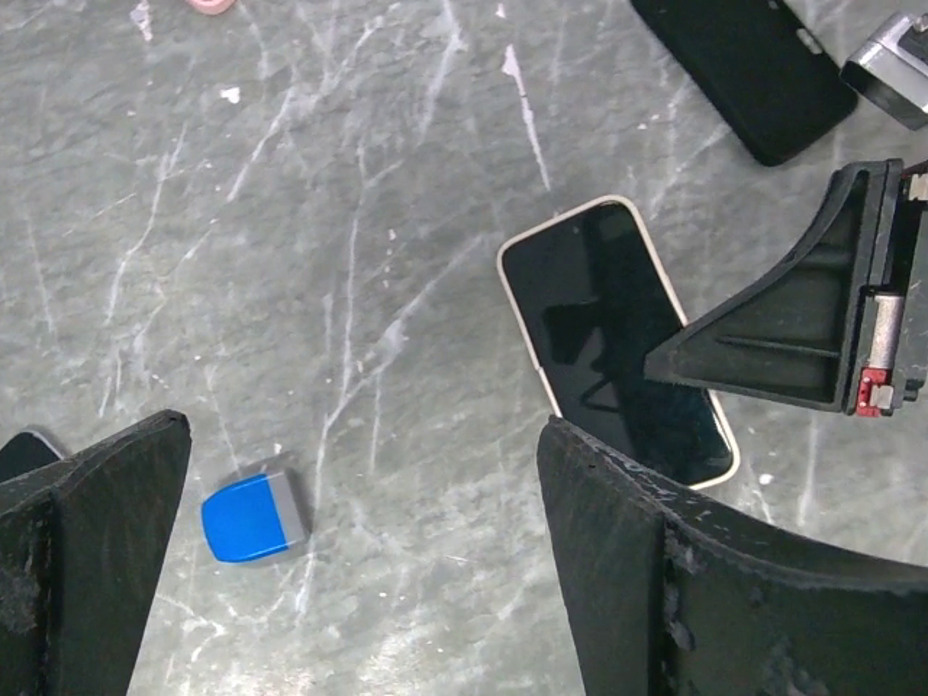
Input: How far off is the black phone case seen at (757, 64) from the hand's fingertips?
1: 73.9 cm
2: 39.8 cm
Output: 2: 39.8 cm
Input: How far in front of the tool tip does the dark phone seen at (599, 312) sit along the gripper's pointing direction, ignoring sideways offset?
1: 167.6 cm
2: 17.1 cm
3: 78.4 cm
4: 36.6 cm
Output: 2: 17.1 cm
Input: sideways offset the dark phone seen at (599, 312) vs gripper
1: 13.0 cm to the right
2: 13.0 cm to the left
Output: 1: 13.0 cm to the right
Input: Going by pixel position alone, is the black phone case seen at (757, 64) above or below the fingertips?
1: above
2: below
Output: 1: above
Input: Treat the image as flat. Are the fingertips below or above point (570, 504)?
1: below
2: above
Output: 2: above
